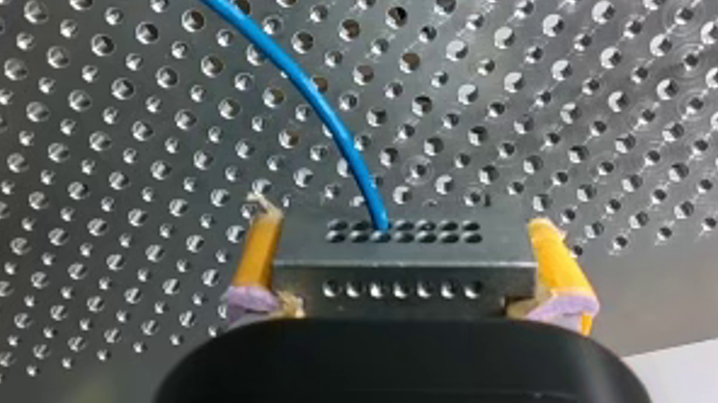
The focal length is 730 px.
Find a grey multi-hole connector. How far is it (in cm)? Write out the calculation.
Position in the image: (445, 268)
Edge pixels: (275, 264), (534, 264)
Size in pixels = 534 - 275 = 259 px
True size ≈ 4.0 cm
Distance = focal length * true size / size in pixels = 730 * 4.0 / 259 = 11.3 cm
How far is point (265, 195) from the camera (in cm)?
33.1
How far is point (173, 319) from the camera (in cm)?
36.1
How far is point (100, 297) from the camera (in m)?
0.357
